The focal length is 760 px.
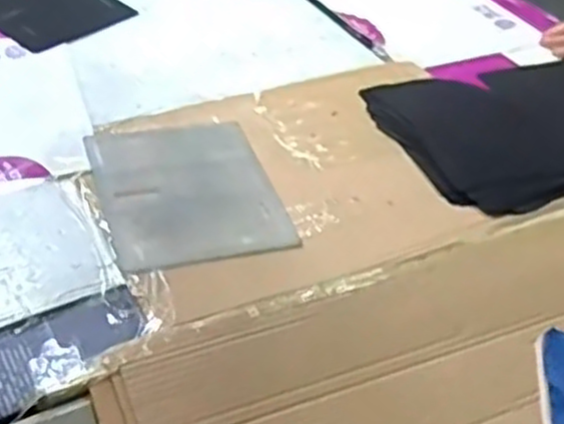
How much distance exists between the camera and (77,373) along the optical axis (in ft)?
2.099

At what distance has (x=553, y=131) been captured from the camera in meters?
1.090

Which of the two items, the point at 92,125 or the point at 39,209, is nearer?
the point at 39,209

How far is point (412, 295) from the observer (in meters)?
0.768

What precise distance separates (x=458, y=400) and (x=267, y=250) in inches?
9.46

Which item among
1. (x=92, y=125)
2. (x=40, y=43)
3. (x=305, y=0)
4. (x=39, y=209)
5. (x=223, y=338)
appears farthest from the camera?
(x=305, y=0)

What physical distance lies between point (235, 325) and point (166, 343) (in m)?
0.067

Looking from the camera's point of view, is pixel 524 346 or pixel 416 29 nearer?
pixel 524 346

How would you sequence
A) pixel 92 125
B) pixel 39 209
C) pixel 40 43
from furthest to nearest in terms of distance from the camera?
1. pixel 40 43
2. pixel 92 125
3. pixel 39 209

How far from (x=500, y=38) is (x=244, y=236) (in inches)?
27.24

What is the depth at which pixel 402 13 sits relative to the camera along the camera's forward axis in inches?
51.46

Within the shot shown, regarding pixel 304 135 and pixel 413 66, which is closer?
pixel 304 135

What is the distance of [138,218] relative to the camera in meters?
0.816

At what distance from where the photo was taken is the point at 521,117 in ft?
3.591

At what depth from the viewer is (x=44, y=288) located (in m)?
0.730

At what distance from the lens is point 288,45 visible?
1.126m

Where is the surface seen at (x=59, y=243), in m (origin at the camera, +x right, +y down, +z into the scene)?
(-0.233, 0.033, 0.777)

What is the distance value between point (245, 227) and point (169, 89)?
10.96 inches

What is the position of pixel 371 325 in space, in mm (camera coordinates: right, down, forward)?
(82, 106, 731)

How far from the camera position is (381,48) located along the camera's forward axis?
1.192m

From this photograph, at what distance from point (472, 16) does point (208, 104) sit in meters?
0.578

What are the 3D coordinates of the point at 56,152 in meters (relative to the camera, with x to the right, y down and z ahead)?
(-0.264, -0.069, 0.866)

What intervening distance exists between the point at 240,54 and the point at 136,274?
1.477ft
